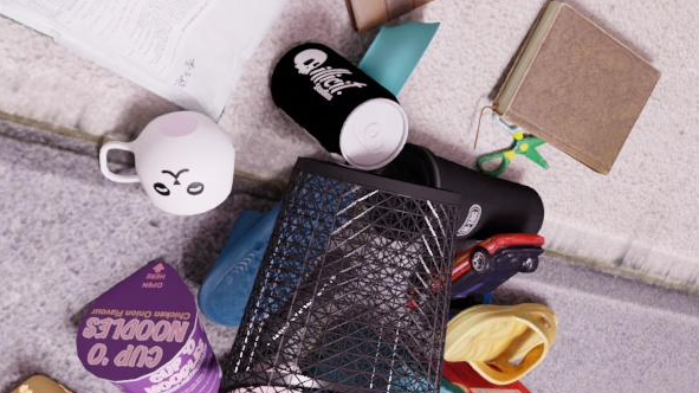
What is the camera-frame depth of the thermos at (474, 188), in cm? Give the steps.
Edges: (375, 171), (539, 232)
Physical span across the line of sight ≈ 19.8 cm
Span in the image = √((539 - 375)² + (232 - 171)²) = 175 px
Focal length ≈ 1090 px
Distance from the camera = focal length × physical span / span in the image = 1090 × 19.8 / 175 = 123.3 cm
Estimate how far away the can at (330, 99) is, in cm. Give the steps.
Edges: (279, 58), (397, 155)
Physical span across the line of sight ≈ 14.5 cm
Span in the image = √((397 - 279)² + (155 - 58)²) = 153 px
Distance from the camera = focal length × physical span / span in the image = 1090 × 14.5 / 153 = 103.3 cm
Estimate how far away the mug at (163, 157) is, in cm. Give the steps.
Edges: (98, 163), (234, 163)
Physical span across the line of sight ≈ 12.6 cm
Span in the image = 234 - 98 = 136 px
Distance from the camera = focal length × physical span / span in the image = 1090 × 12.6 / 136 = 101.0 cm
